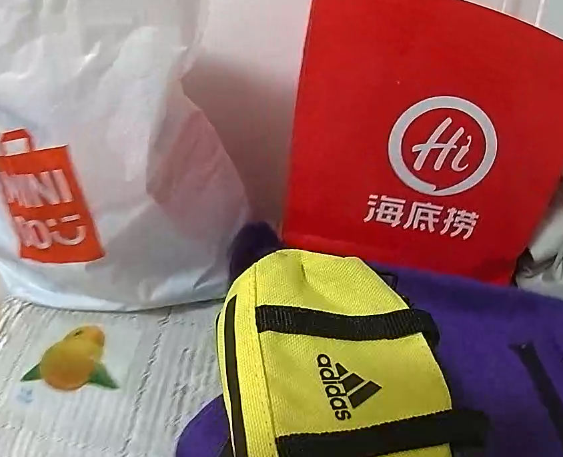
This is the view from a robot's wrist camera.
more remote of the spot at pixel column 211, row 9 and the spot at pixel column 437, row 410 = the spot at pixel column 211, row 9
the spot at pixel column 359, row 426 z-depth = 9.8cm
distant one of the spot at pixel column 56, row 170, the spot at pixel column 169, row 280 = the spot at pixel column 169, row 280
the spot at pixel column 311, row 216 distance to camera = 34.8cm
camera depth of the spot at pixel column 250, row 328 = 12.3cm
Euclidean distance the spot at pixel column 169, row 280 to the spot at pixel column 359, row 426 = 24.1cm
